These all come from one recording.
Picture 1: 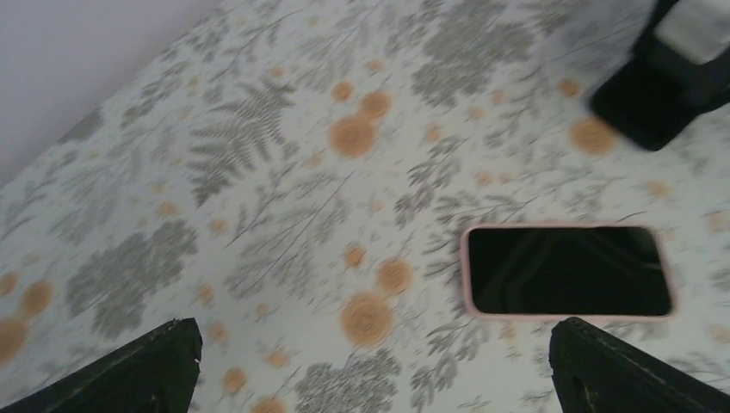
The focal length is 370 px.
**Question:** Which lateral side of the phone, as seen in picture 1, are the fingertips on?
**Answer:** left

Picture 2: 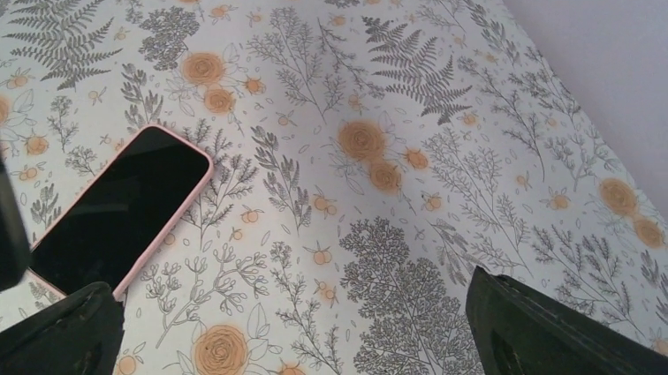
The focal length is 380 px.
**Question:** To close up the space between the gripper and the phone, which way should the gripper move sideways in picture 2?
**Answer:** left

